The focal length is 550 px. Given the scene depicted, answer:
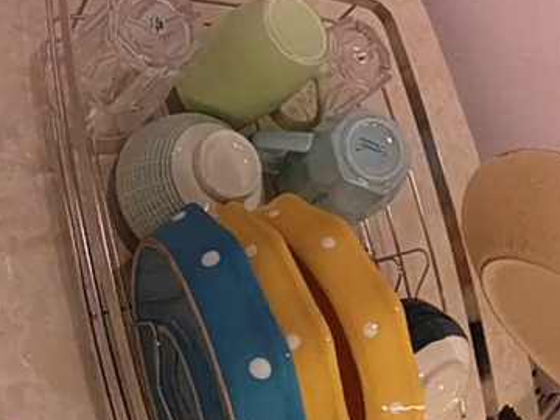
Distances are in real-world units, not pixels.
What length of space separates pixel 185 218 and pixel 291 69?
6.05 inches

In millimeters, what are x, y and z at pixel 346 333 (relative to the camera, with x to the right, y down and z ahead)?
(30, 56, 244)

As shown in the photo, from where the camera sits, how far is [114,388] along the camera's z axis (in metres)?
0.349

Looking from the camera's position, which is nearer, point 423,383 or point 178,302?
point 178,302

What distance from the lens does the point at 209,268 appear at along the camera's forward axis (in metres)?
0.221

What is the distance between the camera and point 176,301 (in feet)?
0.786

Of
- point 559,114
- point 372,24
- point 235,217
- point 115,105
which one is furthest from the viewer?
point 559,114

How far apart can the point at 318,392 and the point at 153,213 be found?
6.90 inches

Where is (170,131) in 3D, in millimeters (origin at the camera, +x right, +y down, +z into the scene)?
(-71, -51, 352)

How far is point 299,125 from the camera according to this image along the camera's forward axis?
409 mm

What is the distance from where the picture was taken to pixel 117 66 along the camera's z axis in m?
0.297

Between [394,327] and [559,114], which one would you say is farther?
[559,114]

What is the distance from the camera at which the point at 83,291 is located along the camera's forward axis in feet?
1.155

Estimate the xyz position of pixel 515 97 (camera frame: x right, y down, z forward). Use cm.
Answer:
(35.2, -16.4, 75.8)

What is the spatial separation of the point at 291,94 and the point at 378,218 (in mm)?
217

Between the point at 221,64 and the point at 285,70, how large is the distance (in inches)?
1.82

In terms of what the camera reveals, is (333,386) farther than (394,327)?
No

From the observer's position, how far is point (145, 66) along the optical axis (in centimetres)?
29.8

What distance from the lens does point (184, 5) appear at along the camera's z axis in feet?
1.055

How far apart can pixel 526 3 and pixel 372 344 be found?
67.7 centimetres

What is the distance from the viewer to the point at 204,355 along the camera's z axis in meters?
0.213

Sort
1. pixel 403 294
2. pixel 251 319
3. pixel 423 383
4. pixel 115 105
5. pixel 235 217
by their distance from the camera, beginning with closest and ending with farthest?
pixel 251 319
pixel 235 217
pixel 115 105
pixel 423 383
pixel 403 294

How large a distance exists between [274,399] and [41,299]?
0.205 meters
